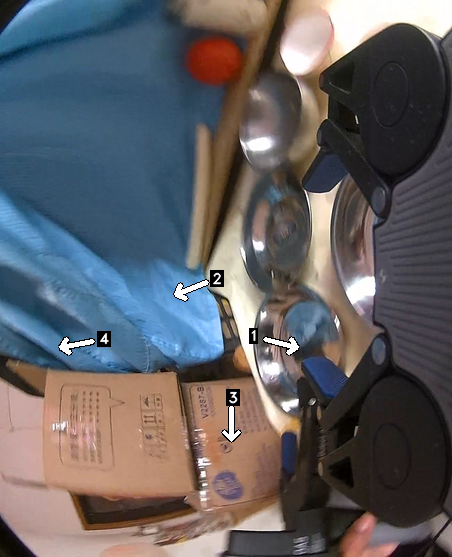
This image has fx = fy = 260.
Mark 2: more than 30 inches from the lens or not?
No.
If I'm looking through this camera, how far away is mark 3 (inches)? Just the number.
12.4
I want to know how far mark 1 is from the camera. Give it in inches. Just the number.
13.1
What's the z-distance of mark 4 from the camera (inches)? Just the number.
10.6
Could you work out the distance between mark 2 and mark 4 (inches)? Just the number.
8.1
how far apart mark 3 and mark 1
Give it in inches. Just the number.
6.4
